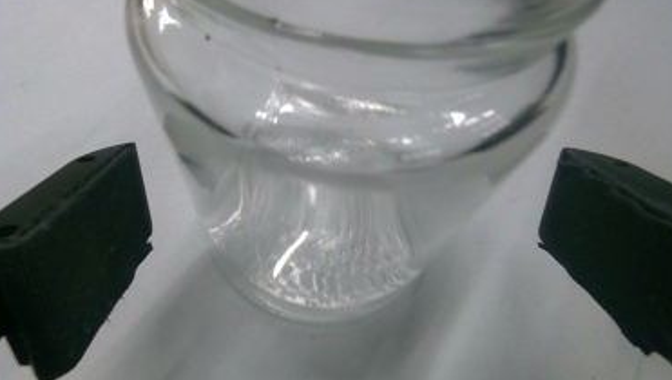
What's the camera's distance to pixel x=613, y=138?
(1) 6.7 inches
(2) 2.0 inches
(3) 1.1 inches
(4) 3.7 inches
1
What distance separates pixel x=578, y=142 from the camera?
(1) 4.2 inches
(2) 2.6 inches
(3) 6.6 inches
3
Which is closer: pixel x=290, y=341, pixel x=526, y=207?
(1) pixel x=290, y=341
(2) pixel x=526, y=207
1
